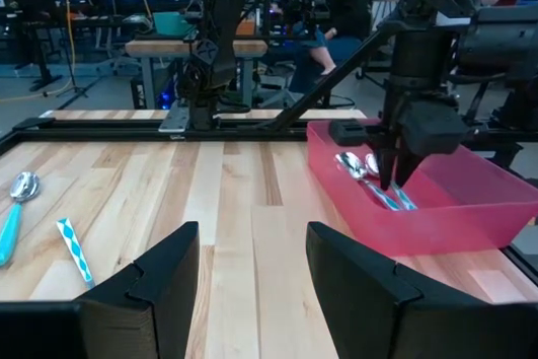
How should I move, left or right, to get my gripper in line with the red tray at pixel <490, 191>?
Answer:
right
How far in front of the end effector tip, along its axis, is the red tray at pixel <490, 191>? Answer in centimeters. Just the number.
Answer:
26.8
What distance along the pointing axis separates the jaws from the teal-striped handle at pixel <0, 256>? Answer in centimeters. Just the number.
Answer:
19.9
The teal-striped handle at pixel <0, 256> is the target. How far do I shift sideways and vertically to align? Answer in centimeters. Just the number. Count right and up as positive.
Answer:
-24.8, -13.9
